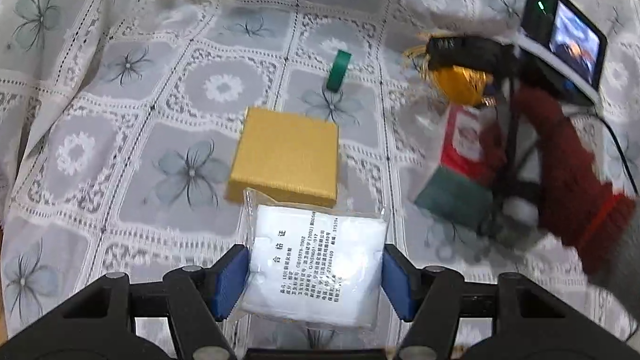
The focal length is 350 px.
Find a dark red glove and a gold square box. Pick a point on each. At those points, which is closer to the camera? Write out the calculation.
Dark red glove: at (567, 156), depth ≈ 20.1 cm
Gold square box: at (287, 156), depth ≈ 28.8 cm
Comparison: 20.1 < 28.8
Closer to the camera: dark red glove
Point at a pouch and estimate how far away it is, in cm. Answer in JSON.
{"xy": [459, 83], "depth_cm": 36.1}
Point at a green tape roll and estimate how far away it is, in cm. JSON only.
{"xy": [339, 71], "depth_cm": 39.0}
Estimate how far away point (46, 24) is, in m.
0.255
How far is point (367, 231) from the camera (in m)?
0.144
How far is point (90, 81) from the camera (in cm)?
33.0
